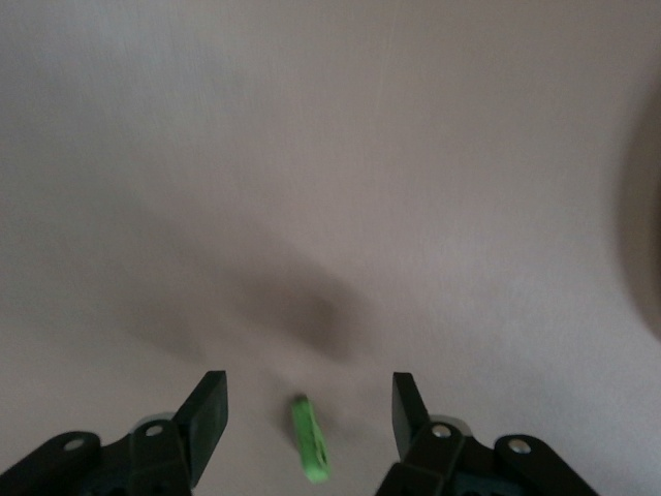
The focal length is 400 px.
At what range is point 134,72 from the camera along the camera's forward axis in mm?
167

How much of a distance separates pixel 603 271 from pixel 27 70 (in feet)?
0.887

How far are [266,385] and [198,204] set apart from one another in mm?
90

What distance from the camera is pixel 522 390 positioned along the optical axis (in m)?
0.196

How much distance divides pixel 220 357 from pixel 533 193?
163 millimetres

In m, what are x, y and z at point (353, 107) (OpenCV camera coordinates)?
(0.009, -0.063, 0.174)

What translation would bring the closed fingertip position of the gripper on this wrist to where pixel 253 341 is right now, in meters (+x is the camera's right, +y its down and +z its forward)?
(-0.027, -0.021, 0.022)

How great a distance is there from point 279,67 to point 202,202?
66 millimetres

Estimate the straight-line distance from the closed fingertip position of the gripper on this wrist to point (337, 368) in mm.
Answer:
29

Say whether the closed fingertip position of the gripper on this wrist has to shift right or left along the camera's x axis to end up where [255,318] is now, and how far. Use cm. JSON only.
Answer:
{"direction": "left", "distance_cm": 2.6}

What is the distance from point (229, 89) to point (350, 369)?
13.7 cm

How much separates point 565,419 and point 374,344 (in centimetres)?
10.6

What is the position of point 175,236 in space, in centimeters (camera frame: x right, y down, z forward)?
(-7.0, -0.7, 17.7)

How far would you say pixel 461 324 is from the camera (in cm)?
19.0

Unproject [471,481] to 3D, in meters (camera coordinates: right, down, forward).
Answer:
(0.035, 0.059, 0.102)

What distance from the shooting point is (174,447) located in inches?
4.01

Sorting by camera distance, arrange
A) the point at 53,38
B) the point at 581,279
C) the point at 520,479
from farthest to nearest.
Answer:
the point at 581,279, the point at 53,38, the point at 520,479

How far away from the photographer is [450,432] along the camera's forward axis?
11.1 cm

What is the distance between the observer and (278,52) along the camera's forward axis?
0.555 feet

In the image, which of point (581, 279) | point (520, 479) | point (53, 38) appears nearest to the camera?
point (520, 479)

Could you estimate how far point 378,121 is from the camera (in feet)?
0.574

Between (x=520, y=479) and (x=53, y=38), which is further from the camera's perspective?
(x=53, y=38)

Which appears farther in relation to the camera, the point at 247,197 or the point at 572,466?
the point at 572,466

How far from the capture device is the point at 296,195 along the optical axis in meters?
0.178

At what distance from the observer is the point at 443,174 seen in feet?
0.589

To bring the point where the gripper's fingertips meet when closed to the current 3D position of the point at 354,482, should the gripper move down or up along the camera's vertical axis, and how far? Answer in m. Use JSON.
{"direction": "down", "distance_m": 0.052}
